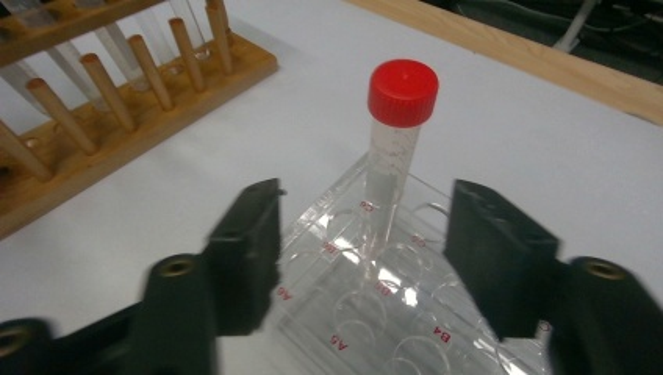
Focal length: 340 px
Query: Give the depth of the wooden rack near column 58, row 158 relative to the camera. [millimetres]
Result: 233 millimeters.
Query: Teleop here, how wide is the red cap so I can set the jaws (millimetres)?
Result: 20 millimeters.
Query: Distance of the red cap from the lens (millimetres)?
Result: 101 millimeters.
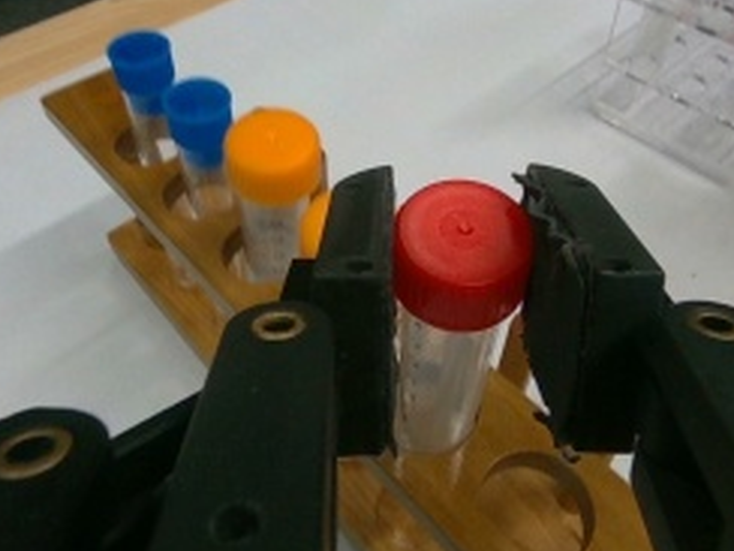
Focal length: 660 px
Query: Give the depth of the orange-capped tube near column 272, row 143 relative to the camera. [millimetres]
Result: 141 millimeters.
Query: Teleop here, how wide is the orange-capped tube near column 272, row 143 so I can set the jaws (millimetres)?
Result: 16 millimeters.
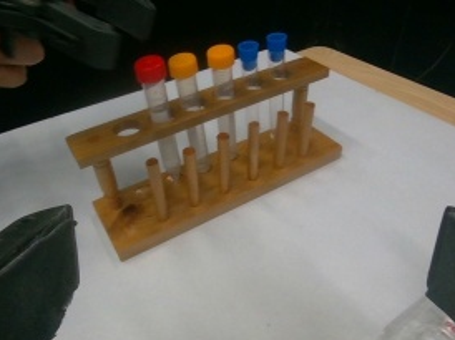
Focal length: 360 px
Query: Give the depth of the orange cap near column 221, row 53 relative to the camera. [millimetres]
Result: 274 millimeters.
